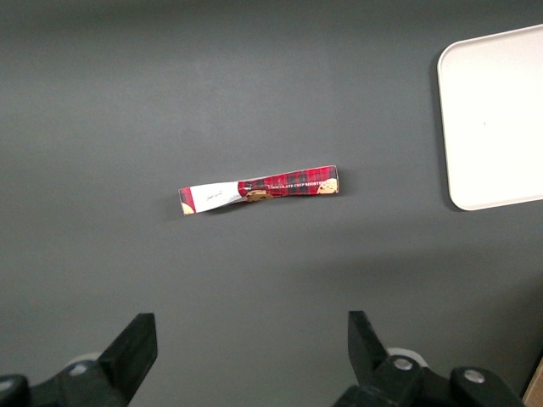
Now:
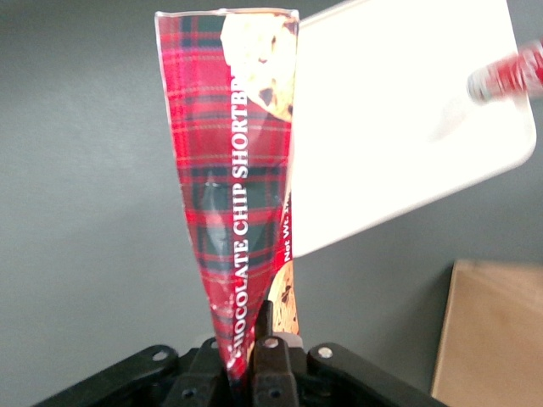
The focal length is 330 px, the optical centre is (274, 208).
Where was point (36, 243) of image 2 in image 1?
[270, 153]
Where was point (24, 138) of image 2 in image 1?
[289, 71]
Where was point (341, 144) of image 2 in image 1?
[531, 132]
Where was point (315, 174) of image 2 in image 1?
[501, 151]
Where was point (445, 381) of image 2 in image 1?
out of view
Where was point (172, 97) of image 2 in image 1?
moved
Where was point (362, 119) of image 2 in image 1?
out of view
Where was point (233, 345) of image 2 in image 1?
moved
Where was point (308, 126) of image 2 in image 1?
[508, 112]
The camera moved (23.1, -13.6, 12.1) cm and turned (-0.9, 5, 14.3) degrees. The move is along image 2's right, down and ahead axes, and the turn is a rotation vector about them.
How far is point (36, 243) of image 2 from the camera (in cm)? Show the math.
Same point in image 1: (270, 153)
Lens distortion: small
Without the rotation = (270, 153) rotated by (0.9, -5, -14.3) degrees = (227, 154)
Disparity in x = 227 − 36 = 191 px
Pixels from centre = 227 − 274 = -47 px
Depth = (focal length × move right − pixels from centre × move ahead) / disparity = (330 × 23.1 − (-47) × 12.1) / 191 = (7623 − (-568.7)) / 191 = 8191.7 / 191 = 42.9 cm
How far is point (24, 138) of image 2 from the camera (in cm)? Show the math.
Same point in image 1: (289, 71)
Lens distortion: small
Without the rotation = (289, 71) rotated by (0.9, -5, -14.3) degrees = (225, 68)
Disparity in x = 225 − 24 = 201 px
Pixels from centre = 225 − 274 = -49 px
Depth = (focal length × move right − pixels from centre × move ahead) / disparity = (330 × 23.1 − (-49) × 12.1) / 201 = (7623 − (-592.9)) / 201 = 8215.9 / 201 = 40.9 cm
